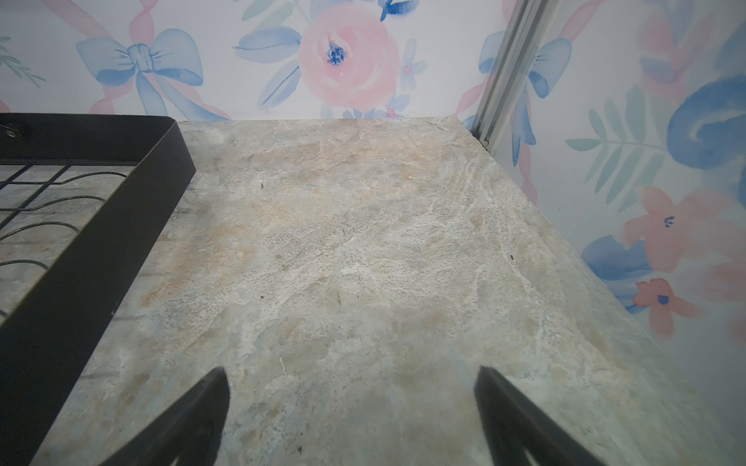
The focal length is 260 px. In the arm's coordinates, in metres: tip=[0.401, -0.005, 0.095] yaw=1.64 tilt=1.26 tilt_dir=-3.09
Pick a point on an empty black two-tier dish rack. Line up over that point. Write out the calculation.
Empty black two-tier dish rack: at (101, 249)
Where the gripper would land: (344, 433)
Error right in the image ≈ -0.156 m
Error up in the image ≈ 0.080 m
Image right, in the arm's axes = (cos(yaw), sin(yaw)) = (cos(1.64), sin(1.64)) = (-0.069, 0.998)
Image up, in the arm's axes = (-sin(yaw), cos(yaw)) = (-0.998, -0.069)
Move = error right * image right + error up * image up = -0.156 * (-0.069, 0.998) + 0.080 * (-0.998, -0.069) = (-0.069, -0.161) m
Goal = tip + move = (0.401, -0.005) + (-0.069, -0.161) = (0.332, -0.166) m
Distance to move = sqrt((-0.069)^2 + (-0.161)^2) = 0.175 m
Already lined up (within 0.02 m)? 0.175 >= 0.02, so no
